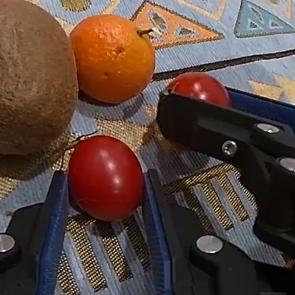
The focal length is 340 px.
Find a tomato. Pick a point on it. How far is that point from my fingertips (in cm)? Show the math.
Where the fingertips would meet: pixel (102, 186), depth ≈ 13.1 cm
Tomato: pixel (106, 177), depth ≈ 10.9 cm
Ahead = object depth - fingertip depth = 10.9 - 13.1 = -2.2 cm
Right of the fingertips ≈ 0.1 cm
Down from the fingertips ≈ -0.9 cm
Straight-line distance = √(ahead² + right² + down²) = √((-2.2)² + 0.1² + (-0.9)²) = 2.4 cm
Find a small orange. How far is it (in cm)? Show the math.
Location: (112, 59)
Edges: (107, 14), (124, 101)
Size in the image = √((124 - 107)² + (101 - 14)²) = 89 px
True size ≈ 3.9 cm
Distance = focal length · true size / size in the image = 340 · 3.9 / 89 = 14.9 cm
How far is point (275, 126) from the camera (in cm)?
9.6
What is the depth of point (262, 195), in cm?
6.9
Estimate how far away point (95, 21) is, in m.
0.145
